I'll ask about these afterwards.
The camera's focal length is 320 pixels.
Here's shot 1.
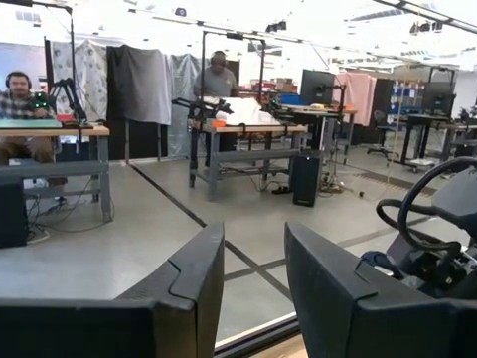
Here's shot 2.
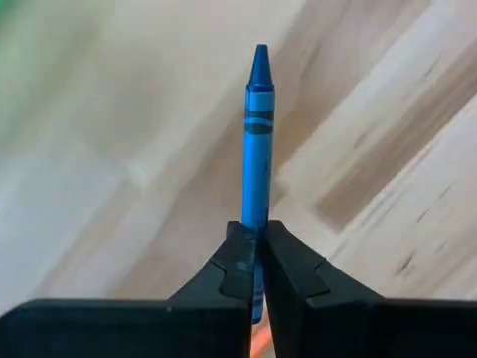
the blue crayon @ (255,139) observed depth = 0.1 m
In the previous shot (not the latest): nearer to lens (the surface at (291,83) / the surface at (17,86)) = the surface at (17,86)
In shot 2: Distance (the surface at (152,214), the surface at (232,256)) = 0.1 m
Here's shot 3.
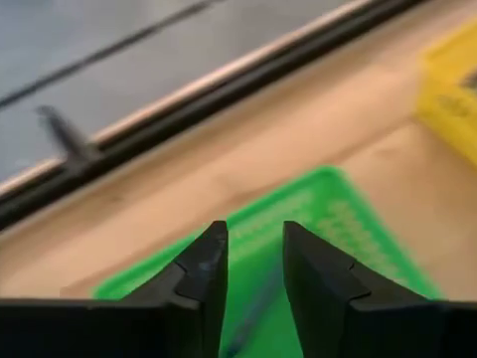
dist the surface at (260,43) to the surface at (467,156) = 1.5 m
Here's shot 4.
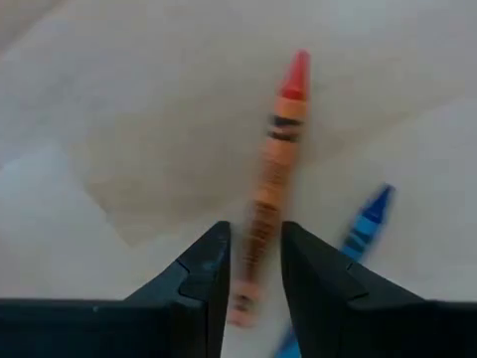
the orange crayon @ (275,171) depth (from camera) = 0.1 m
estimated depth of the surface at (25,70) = 0.1 m
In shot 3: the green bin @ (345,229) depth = 0.2 m
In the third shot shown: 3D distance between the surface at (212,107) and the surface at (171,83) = 1.3 m
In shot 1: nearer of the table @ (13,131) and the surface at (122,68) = the table @ (13,131)
